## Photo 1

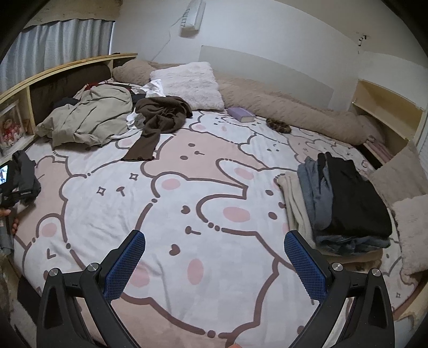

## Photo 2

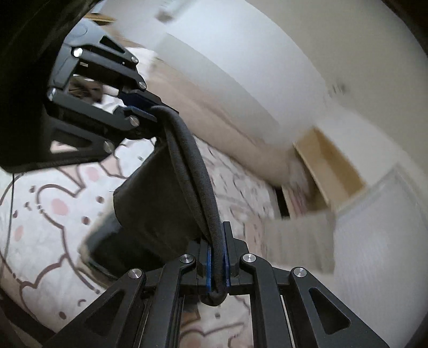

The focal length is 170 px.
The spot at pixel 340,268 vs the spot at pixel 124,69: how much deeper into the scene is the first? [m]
0.445 m

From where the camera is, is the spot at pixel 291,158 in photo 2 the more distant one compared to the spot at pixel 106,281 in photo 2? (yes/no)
yes

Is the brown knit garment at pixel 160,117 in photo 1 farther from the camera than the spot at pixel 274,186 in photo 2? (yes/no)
no

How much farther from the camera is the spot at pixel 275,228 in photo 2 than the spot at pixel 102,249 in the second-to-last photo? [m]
0.604 m

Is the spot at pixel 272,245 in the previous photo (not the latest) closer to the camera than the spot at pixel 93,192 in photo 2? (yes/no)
yes

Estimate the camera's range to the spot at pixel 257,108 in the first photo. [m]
0.907 m

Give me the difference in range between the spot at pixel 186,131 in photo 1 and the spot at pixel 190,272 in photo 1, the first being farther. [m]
0.386 m

